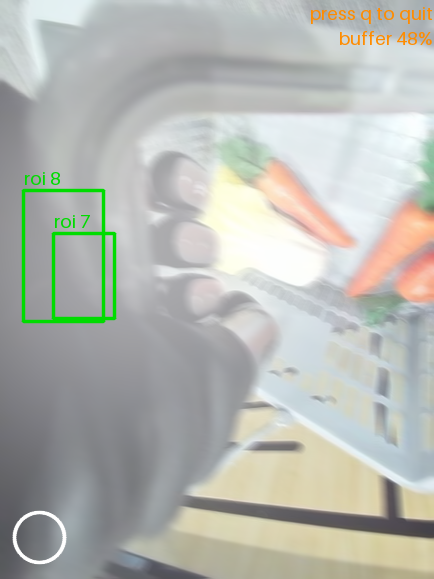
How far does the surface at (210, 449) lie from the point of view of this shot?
Its depth is about 64 mm.
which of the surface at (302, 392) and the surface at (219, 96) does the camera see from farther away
My answer is the surface at (302, 392).
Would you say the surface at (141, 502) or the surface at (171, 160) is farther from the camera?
The surface at (171, 160).
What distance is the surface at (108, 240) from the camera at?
I'd say 56 mm.
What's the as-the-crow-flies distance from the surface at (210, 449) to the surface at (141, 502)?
Around 19 mm, point to point.
